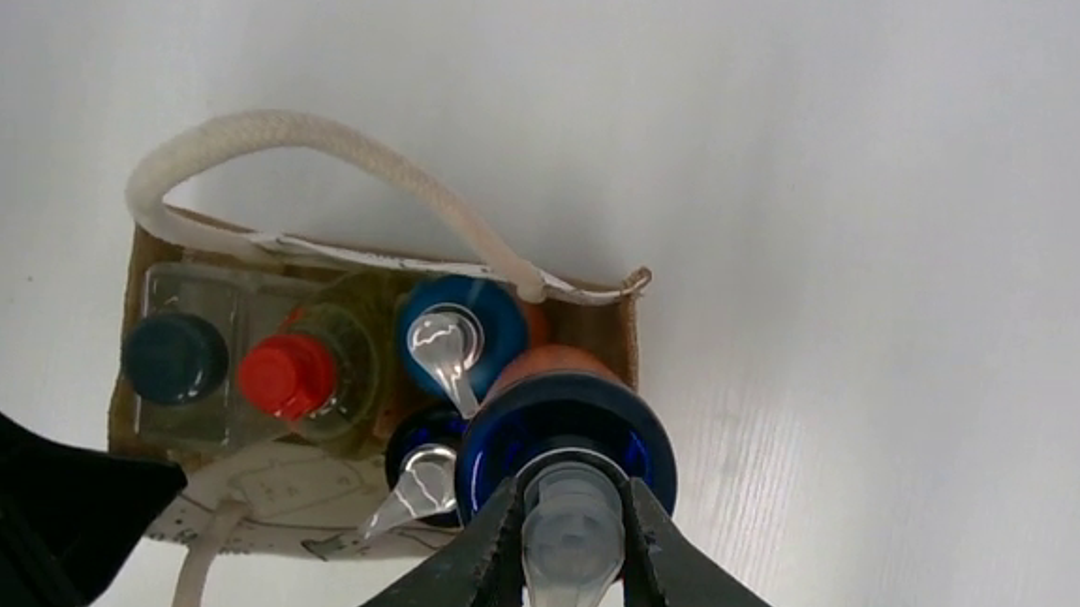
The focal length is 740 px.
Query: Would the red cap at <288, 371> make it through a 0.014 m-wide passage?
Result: No
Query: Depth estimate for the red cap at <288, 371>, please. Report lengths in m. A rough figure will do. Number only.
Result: 0.25
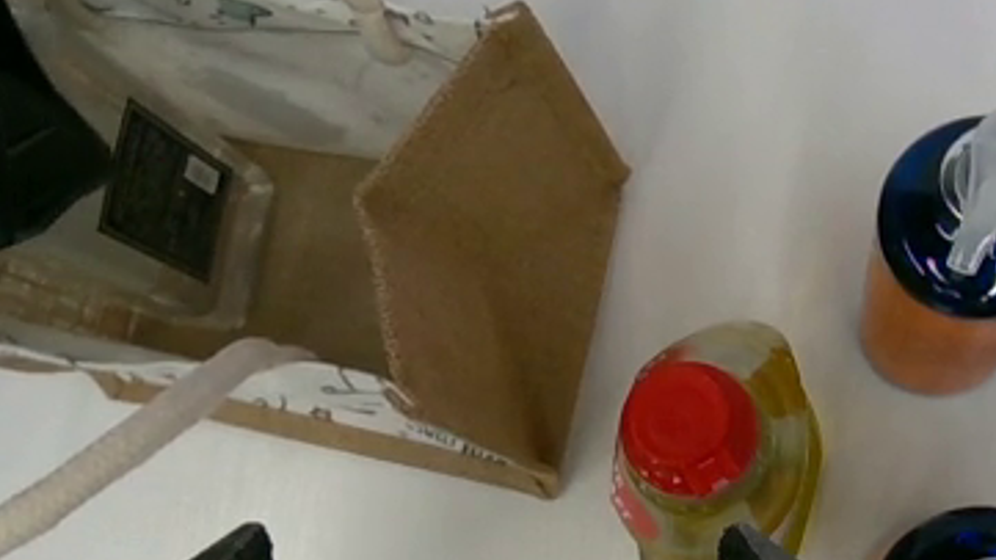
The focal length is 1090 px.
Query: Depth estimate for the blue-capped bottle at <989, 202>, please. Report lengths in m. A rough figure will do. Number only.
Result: 0.24
